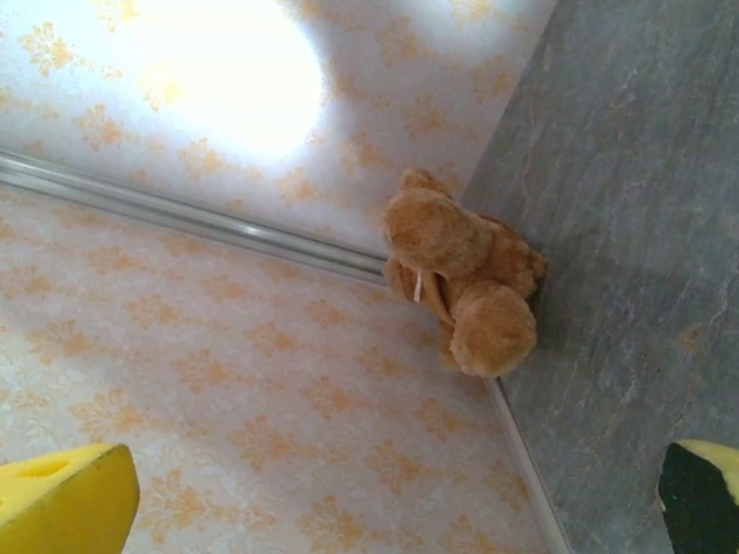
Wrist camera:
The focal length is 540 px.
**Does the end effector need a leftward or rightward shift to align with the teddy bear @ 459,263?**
I'm going with right.

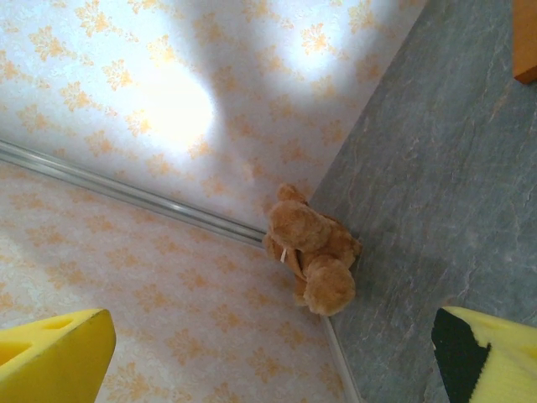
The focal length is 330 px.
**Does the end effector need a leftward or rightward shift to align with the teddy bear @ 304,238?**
I'm going with right.

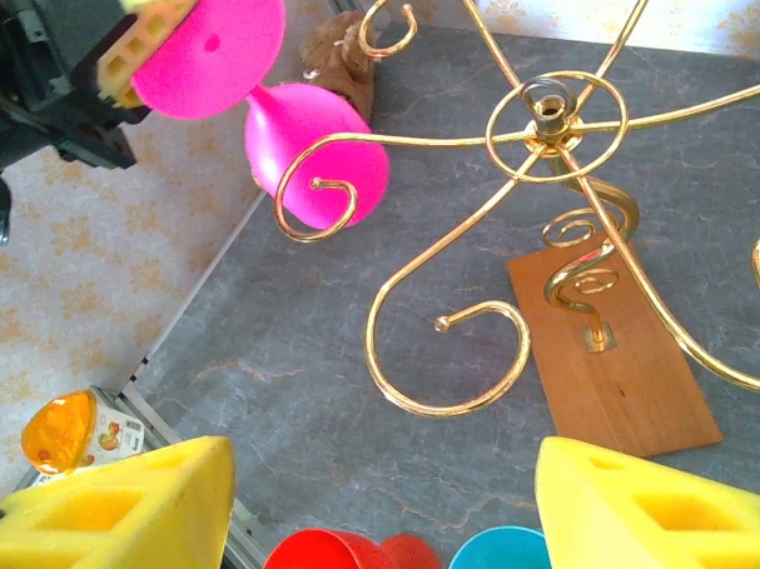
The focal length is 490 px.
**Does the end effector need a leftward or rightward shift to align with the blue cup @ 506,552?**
I'm going with right.

